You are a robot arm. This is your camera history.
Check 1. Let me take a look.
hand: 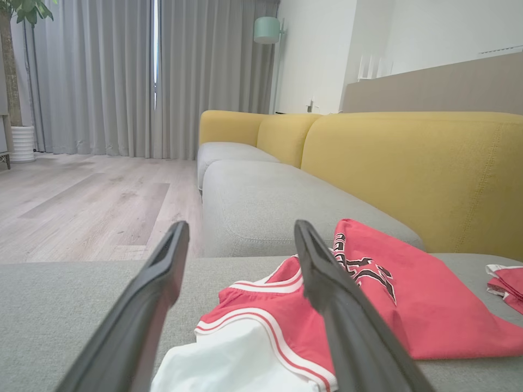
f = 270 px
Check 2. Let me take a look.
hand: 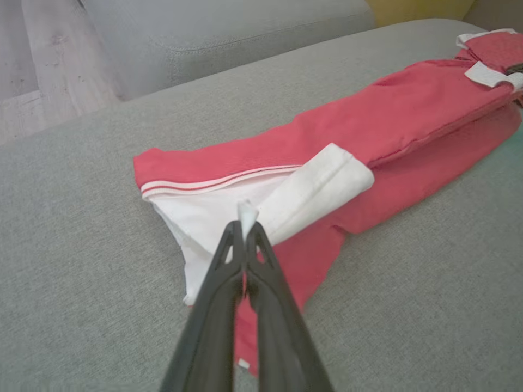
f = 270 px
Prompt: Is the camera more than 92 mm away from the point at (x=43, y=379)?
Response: Yes.

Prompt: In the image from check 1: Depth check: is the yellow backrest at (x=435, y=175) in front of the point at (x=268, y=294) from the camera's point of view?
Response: No.

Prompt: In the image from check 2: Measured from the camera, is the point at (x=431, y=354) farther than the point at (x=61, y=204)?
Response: No.

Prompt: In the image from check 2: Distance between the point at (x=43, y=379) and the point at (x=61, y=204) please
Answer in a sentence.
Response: I'd say 135 mm.

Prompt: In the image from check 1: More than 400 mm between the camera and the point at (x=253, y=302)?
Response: No.

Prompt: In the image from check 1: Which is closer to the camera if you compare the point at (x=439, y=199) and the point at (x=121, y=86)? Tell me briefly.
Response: The point at (x=439, y=199), I think.

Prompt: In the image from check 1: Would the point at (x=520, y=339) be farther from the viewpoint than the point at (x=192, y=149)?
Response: No.

